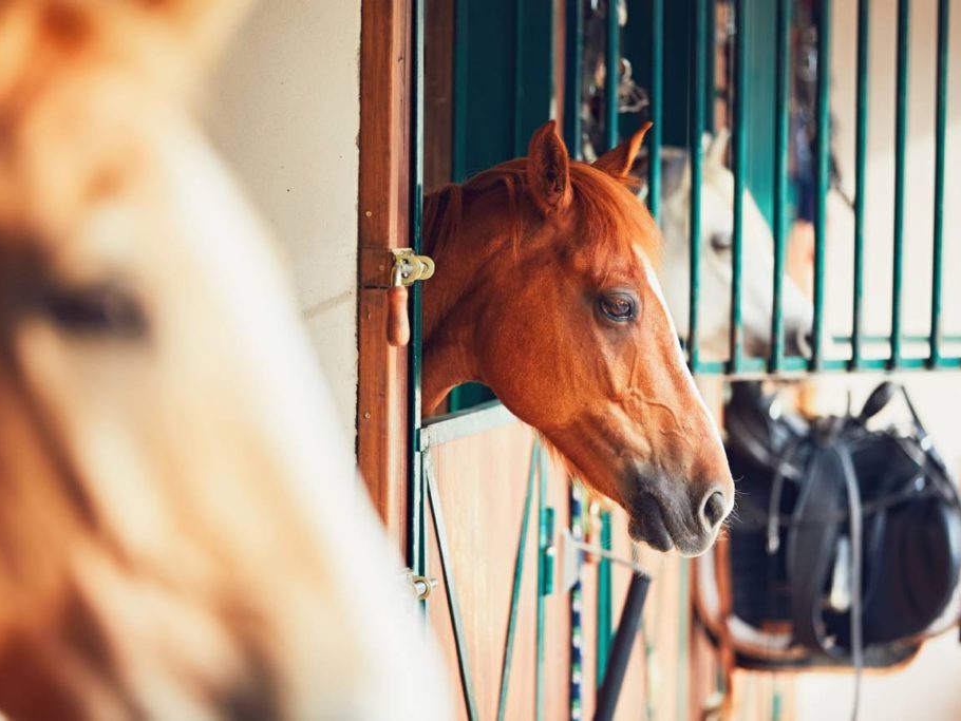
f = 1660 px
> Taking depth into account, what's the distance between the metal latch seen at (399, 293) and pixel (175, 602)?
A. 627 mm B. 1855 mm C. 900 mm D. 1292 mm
C. 900 mm
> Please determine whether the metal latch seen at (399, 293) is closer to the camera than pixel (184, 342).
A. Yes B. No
B. No
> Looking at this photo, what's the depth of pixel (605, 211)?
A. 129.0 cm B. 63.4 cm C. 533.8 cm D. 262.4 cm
D. 262.4 cm
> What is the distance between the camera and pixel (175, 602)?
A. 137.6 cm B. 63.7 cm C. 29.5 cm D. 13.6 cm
A. 137.6 cm
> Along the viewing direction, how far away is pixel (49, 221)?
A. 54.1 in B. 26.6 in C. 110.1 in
A. 54.1 in
